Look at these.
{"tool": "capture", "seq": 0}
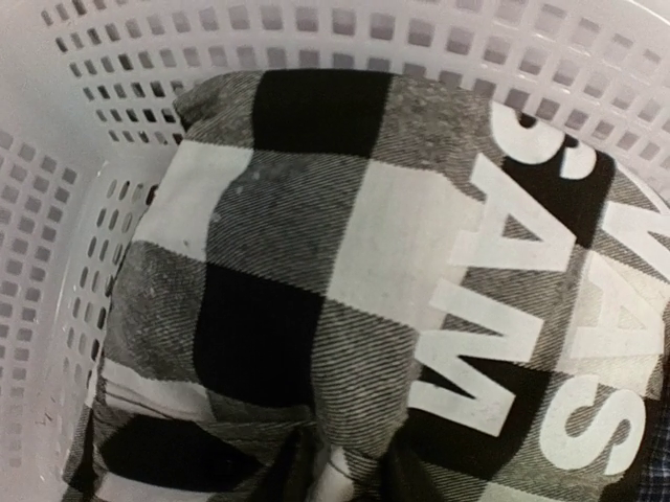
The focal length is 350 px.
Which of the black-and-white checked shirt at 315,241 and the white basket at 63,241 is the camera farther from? The white basket.
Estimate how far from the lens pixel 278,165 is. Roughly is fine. Around 4 inches.
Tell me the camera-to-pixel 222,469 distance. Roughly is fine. Around 3 inches.
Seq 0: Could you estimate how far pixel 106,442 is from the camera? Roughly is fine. Around 3 inches.
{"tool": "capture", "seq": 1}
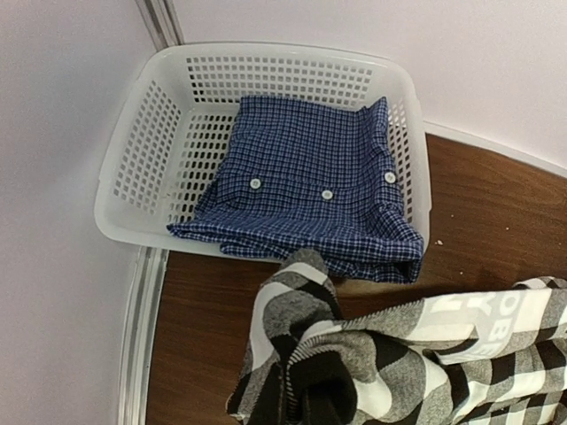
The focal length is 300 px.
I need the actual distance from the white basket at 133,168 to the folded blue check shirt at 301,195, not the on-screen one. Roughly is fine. Around 8 inches.
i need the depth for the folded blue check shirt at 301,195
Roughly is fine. Around 14 inches.
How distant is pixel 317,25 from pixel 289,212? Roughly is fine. Around 9 inches.
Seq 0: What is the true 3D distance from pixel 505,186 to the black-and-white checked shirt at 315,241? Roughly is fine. Around 2 inches.
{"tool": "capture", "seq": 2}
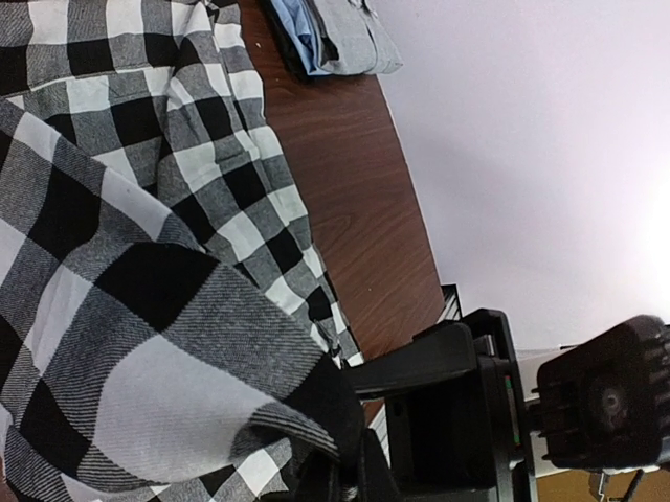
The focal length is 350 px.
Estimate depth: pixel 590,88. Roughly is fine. Around 19 inches.
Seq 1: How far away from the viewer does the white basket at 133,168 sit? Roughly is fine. Around 13 inches.
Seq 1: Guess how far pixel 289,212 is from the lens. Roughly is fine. Around 13 inches.
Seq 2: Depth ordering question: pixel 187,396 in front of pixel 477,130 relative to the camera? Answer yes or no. Yes.
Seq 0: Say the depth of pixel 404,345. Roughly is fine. Around 3 inches.
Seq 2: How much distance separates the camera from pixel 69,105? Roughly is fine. Around 8 inches.
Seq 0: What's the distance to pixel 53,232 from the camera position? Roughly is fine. Around 5 inches.
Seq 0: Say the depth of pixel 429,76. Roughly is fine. Around 4 inches.
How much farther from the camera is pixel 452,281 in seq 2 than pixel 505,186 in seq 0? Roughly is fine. 28 inches.
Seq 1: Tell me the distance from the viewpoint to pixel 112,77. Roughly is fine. Around 11 inches.
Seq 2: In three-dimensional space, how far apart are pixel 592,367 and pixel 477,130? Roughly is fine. Around 26 inches.
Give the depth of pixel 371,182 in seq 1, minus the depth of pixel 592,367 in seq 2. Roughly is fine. 10 inches.
